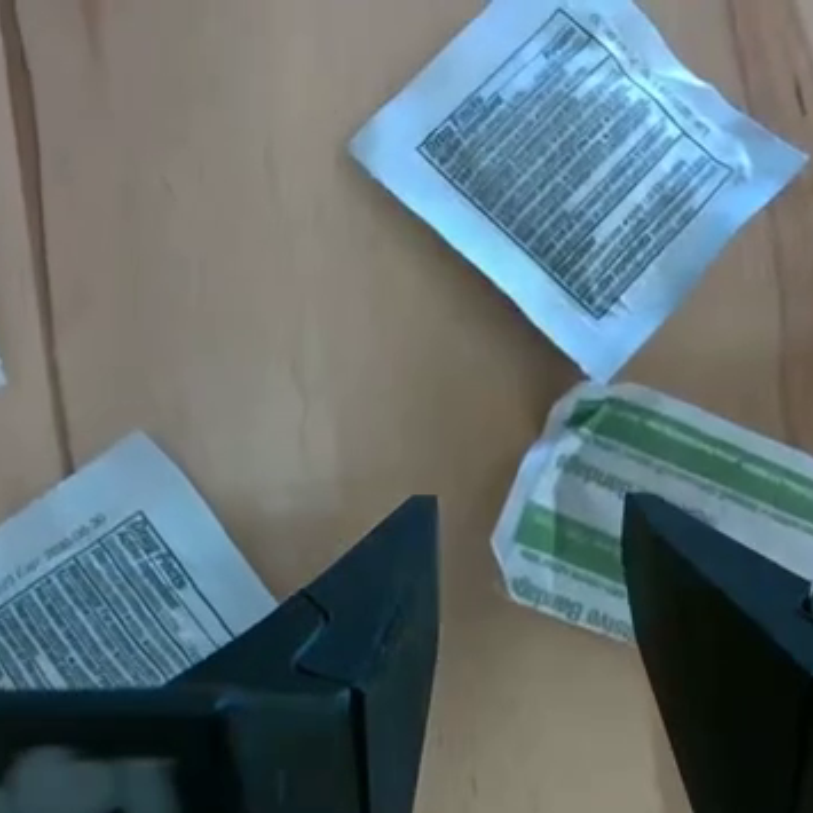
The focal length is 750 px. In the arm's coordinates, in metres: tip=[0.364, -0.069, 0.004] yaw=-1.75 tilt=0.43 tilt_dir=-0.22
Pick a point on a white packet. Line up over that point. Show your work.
White packet: pixel (580, 163)
Spot straight below the gripper: (540, 524)
Gap right in the picture: about 0.006 m
Gap up in the picture: about 0.060 m
Picture right, in the arm's axes = (cos(yaw), sin(yaw)) = (cos(-1.75), sin(-1.75)) = (-0.178, -0.984)
Picture up, in the arm's axes = (-sin(yaw), cos(yaw)) = (0.984, -0.178)
Move = gap right * picture right + gap up * picture up = 0.006 * (-0.178, -0.984) + 0.060 * (0.984, -0.178) = (0.058, -0.017) m
New position = tip + move = (0.364, -0.069) + (0.058, -0.017) = (0.422, -0.086) m
Distance to move = sqrt(0.058^2 + (-0.017)^2) = 0.060 m
Lined up before the move (within 0.02 m)? 0.060 >= 0.02, so no
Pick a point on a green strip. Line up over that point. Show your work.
Green strip: pixel (614, 420)
Spot straight below the gripper: (540, 524)
Gap right in the picture: about 0.012 m
Gap up in the picture: about 0.017 m
Picture right, in the arm's axes = (cos(yaw), sin(yaw)) = (cos(-1.75), sin(-1.75)) = (-0.178, -0.984)
Picture up, in the arm's axes = (-sin(yaw), cos(yaw)) = (0.984, -0.178)
Move = gap right * picture right + gap up * picture up = 0.012 * (-0.178, -0.984) + 0.017 * (0.984, -0.178) = (0.015, -0.015) m
New position = tip + move = (0.364, -0.069) + (0.015, -0.015) = (0.379, -0.084) m
Distance to move = sqrt(0.015^2 + (-0.015)^2) = 0.021 m
Lined up before the move (within 0.02 m)? 0.021 >= 0.02, so no
